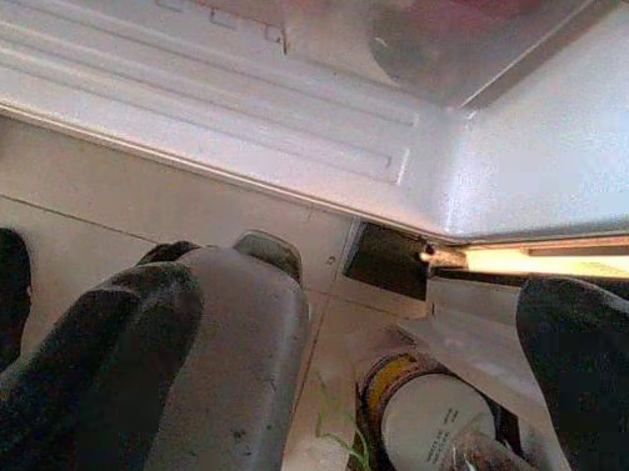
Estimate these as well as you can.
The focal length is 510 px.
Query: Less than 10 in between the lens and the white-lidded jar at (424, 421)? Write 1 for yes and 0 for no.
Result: 0
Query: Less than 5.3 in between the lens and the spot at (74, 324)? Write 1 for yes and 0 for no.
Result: 1
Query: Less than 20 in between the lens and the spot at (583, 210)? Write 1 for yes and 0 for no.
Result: 1
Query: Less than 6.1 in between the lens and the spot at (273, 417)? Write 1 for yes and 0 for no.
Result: 1
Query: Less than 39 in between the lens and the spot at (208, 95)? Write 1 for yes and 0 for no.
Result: 1
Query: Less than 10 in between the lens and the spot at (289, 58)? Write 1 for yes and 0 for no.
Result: 0
